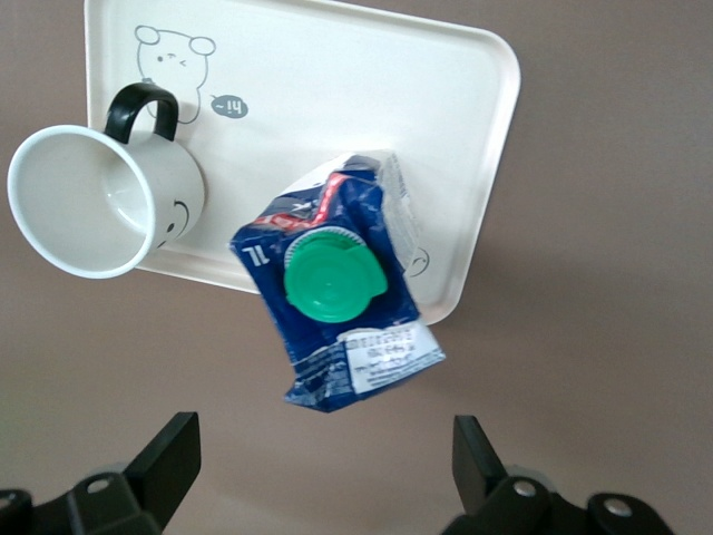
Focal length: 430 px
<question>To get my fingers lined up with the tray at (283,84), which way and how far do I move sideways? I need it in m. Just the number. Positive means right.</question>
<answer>-0.043</answer>
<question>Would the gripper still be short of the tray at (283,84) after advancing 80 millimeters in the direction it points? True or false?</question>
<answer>true</answer>
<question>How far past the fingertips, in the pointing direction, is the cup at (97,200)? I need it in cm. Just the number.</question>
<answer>18.2</answer>
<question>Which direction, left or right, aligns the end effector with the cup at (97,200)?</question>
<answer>left</answer>
